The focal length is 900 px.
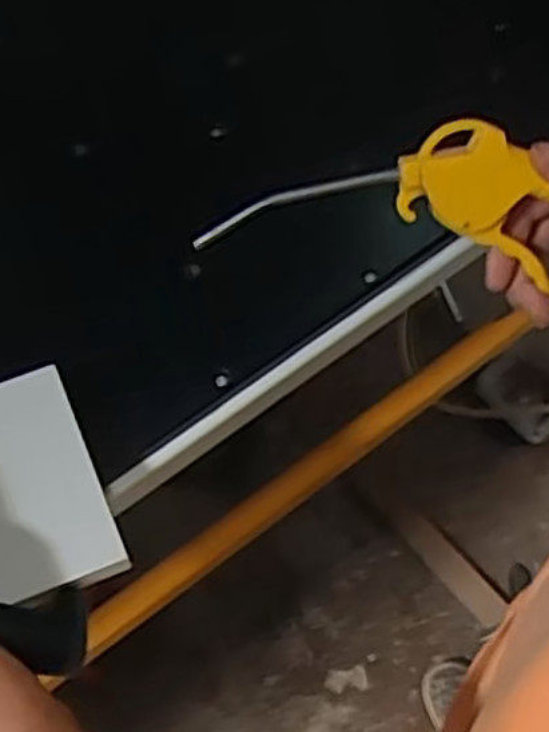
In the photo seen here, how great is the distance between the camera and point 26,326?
0.653 m

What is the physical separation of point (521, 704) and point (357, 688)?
40.66 inches

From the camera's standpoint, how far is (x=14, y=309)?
2.112 feet

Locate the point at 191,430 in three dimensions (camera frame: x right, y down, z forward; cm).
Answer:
(-5.3, 4.2, 55.9)

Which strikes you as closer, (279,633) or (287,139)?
(287,139)

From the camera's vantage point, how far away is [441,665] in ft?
4.520

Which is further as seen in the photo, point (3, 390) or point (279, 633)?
point (279, 633)

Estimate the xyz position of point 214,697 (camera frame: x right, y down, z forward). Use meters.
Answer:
(-0.096, 0.527, 1.371)

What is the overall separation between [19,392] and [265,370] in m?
0.156

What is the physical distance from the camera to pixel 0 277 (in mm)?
645

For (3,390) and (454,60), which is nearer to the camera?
(3,390)

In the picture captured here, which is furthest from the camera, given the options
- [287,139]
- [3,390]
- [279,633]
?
[279,633]

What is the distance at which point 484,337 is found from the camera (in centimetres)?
81.1

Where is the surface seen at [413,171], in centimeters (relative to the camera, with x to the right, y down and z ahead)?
(6.5, -9.1, 44.1)

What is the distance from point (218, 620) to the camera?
1.413 metres

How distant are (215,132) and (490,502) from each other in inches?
41.88

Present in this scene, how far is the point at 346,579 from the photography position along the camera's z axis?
146.9 cm

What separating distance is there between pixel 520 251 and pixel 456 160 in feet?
0.211

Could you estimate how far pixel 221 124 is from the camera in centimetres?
68.4

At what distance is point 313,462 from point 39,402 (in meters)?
0.286

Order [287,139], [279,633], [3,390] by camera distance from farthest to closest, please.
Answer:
1. [279,633]
2. [287,139]
3. [3,390]

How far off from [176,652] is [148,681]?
0.206 ft

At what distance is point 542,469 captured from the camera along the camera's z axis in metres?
1.570
